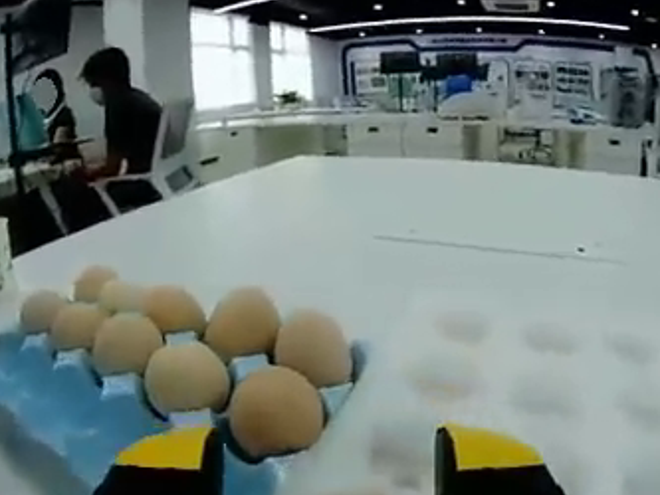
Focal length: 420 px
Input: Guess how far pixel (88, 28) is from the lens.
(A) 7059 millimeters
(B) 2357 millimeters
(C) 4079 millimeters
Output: (C) 4079 millimeters
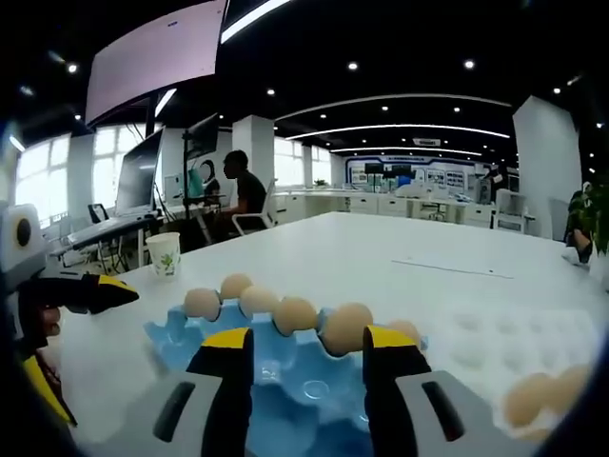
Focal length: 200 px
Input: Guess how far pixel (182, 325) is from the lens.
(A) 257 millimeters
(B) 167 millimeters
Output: (B) 167 millimeters
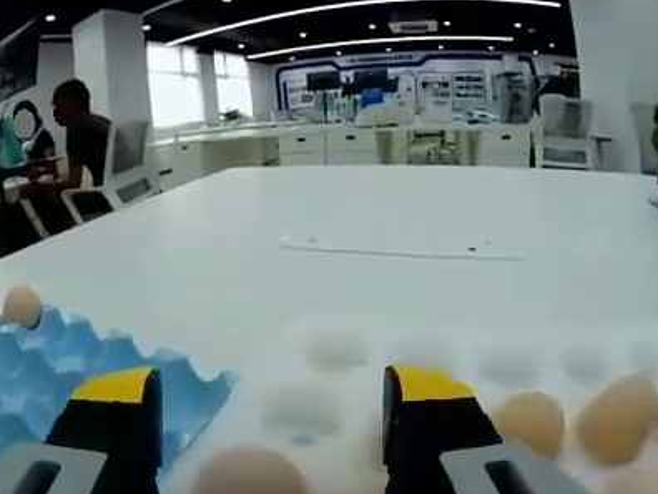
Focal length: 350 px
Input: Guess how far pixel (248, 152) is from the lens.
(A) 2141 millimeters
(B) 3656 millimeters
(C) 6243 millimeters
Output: (B) 3656 millimeters
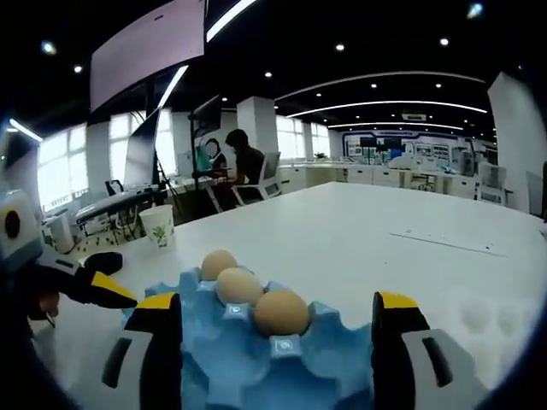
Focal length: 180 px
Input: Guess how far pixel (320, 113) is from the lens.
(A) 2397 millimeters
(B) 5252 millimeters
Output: (B) 5252 millimeters
